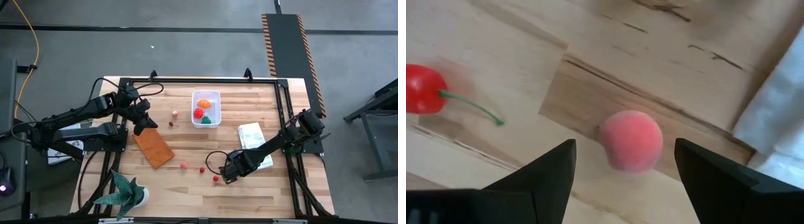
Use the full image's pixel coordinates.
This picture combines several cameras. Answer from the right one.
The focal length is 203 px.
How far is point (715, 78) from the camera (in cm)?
10.4
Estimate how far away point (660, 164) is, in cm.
12.9
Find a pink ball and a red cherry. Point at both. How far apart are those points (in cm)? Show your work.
Pink ball: pixel (630, 140), depth ≈ 11.6 cm
Red cherry: pixel (421, 87), depth ≈ 9.5 cm
Gap across the image ≈ 10.5 cm
Depth gap = 11.6 - 9.5 = 2.1 cm
Straight-line distance = √(gap across the image² + depth gap²) = √(10.5² + 2.1²) = 10.7 cm
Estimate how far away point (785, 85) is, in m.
0.098
